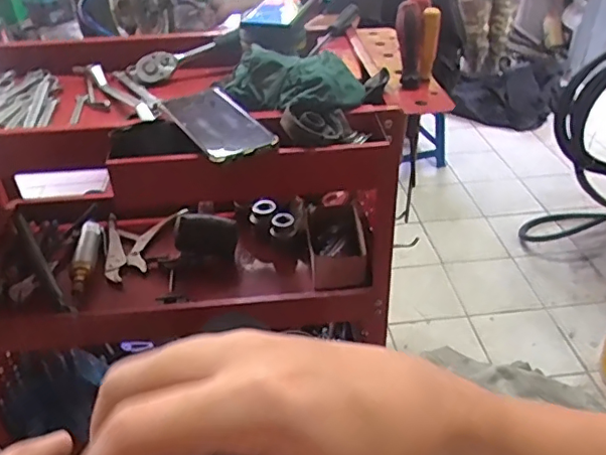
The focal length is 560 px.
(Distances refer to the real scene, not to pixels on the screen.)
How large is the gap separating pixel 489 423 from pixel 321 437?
3.86 inches

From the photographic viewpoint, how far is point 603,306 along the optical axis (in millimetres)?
1278

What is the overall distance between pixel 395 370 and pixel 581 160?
1.224m

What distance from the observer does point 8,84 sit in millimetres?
827

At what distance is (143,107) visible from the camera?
72.6 centimetres

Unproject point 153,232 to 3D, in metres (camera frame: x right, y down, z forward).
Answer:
(-0.272, 0.008, 1.014)

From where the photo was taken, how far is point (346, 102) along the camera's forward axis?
2.091 feet

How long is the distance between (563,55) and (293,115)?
1.684 meters

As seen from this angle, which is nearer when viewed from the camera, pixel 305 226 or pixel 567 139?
pixel 305 226

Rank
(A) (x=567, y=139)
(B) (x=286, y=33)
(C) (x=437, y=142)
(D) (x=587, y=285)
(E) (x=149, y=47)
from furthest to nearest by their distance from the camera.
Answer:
(C) (x=437, y=142)
(D) (x=587, y=285)
(A) (x=567, y=139)
(E) (x=149, y=47)
(B) (x=286, y=33)

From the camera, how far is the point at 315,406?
0.591ft

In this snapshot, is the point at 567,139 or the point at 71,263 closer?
the point at 71,263

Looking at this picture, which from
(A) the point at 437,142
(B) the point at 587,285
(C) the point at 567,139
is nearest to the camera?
(C) the point at 567,139

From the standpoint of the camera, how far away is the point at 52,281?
88.6cm

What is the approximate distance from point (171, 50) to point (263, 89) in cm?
27.0

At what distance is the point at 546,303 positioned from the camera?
1344 mm

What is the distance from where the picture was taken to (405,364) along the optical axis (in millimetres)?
219

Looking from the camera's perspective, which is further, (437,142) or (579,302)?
(437,142)

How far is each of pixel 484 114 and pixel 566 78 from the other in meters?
0.315

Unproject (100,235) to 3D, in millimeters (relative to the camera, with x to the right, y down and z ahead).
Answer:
(-357, 13, 981)

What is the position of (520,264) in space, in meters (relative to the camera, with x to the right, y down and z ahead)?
(0.562, 0.095, 1.439)

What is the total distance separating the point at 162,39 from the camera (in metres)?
0.847

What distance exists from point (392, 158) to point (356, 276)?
0.827ft
